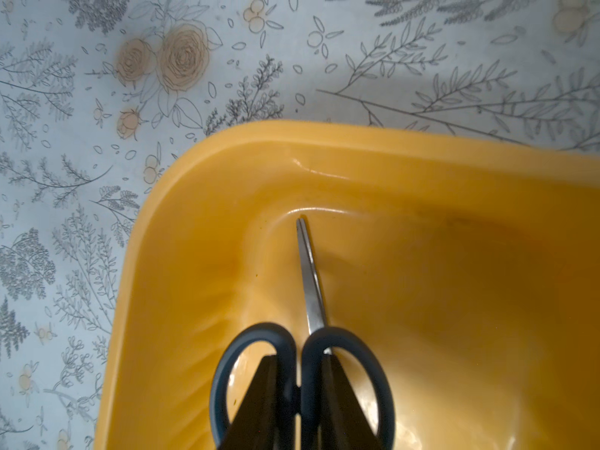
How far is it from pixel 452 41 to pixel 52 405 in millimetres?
337

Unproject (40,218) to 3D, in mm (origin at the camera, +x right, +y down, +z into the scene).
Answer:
(-202, -4, 194)

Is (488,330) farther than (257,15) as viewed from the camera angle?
No

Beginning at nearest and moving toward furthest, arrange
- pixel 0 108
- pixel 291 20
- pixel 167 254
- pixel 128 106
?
pixel 167 254, pixel 291 20, pixel 128 106, pixel 0 108

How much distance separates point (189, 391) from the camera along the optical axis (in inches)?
4.39

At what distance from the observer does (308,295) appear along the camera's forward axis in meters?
0.13

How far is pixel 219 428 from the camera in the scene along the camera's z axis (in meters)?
0.09

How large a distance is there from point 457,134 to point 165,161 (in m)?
0.16

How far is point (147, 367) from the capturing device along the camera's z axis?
92 millimetres

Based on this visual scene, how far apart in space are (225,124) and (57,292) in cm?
17.8

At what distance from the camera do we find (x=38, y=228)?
0.639 ft

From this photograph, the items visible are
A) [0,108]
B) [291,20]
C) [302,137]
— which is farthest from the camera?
[0,108]

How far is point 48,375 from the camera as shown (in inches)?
7.51

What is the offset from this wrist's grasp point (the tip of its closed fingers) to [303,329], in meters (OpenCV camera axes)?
(0.002, -0.001, 0.033)

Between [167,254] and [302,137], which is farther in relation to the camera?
[167,254]

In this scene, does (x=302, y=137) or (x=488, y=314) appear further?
(x=488, y=314)

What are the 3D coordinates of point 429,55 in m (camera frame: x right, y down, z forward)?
(0.060, -0.073, 0.117)

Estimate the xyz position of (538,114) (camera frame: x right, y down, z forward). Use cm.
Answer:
(9.9, -4.3, 10.5)

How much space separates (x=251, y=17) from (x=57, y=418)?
0.29 m

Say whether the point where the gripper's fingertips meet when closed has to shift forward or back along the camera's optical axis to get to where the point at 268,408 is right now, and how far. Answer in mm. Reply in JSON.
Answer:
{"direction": "back", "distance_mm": 26}

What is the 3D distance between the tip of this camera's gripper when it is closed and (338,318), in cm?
3.5

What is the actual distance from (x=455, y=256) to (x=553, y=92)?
2.90 inches

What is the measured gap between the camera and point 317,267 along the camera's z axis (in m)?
0.13

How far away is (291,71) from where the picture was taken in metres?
0.14

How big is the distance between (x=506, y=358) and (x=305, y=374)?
8.5 centimetres

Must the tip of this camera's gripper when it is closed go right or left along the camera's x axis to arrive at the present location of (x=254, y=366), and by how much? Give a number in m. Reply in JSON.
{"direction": "left", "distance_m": 0.025}

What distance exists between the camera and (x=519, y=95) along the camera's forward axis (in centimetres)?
10.7
